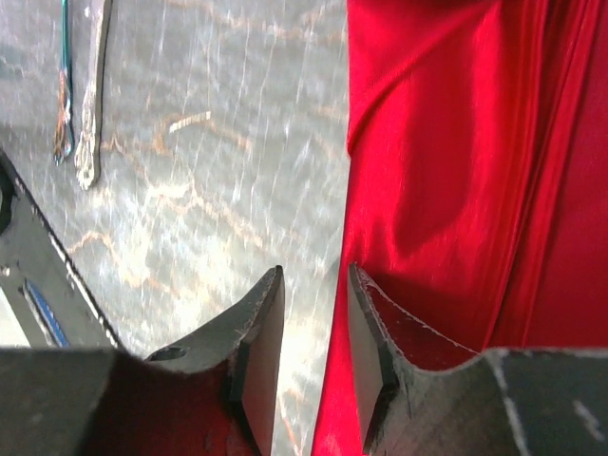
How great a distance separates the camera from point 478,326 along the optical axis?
126 mm

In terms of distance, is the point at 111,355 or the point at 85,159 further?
the point at 85,159

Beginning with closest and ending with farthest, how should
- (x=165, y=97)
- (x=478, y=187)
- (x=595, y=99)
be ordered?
(x=595, y=99), (x=478, y=187), (x=165, y=97)

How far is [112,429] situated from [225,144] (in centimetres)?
17.0

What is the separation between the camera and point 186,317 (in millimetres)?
227

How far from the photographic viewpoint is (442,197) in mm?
130

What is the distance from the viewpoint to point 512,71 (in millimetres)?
114

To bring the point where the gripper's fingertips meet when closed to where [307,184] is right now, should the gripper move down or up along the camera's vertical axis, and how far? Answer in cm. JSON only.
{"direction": "up", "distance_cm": 3.5}

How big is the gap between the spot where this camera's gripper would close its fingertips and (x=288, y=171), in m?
0.048

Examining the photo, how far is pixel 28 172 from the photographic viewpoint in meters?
0.340

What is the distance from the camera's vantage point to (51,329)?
336 millimetres

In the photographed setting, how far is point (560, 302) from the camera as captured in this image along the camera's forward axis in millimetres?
112

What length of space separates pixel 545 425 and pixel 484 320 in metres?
0.103

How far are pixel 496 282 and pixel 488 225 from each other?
0.057 feet

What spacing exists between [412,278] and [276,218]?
0.067 metres

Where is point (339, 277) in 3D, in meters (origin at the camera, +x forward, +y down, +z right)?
(0.159, 0.019, 0.014)

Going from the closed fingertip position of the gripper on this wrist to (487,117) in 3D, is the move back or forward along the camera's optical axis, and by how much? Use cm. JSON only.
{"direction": "back", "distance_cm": 2.9}

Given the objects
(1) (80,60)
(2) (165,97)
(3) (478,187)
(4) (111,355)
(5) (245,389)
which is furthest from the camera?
(1) (80,60)

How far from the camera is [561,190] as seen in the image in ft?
0.358

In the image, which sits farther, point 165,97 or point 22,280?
point 22,280

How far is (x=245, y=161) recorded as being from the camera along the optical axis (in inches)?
7.34

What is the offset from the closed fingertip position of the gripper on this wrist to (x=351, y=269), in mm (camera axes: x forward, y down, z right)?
(-10, -3, 12)

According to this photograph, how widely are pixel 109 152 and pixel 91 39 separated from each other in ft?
0.220

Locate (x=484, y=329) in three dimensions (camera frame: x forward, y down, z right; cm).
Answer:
(12.5, 3.2, 5.6)

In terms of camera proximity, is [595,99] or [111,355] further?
[595,99]

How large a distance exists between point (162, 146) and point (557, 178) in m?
0.187

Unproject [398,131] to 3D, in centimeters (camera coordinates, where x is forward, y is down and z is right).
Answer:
(13.5, -3.2, 3.1)
